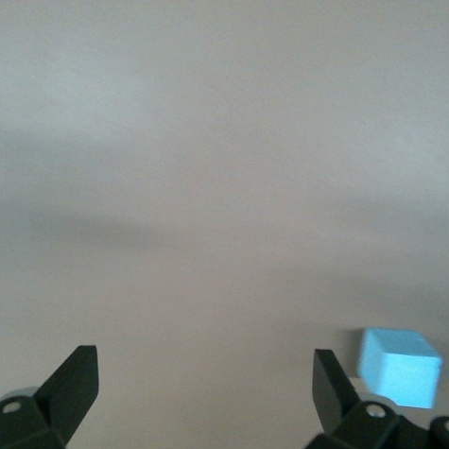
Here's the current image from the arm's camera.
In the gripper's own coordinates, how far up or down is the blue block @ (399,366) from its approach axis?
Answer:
Down: 0.094m
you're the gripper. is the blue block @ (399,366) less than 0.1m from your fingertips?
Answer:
No
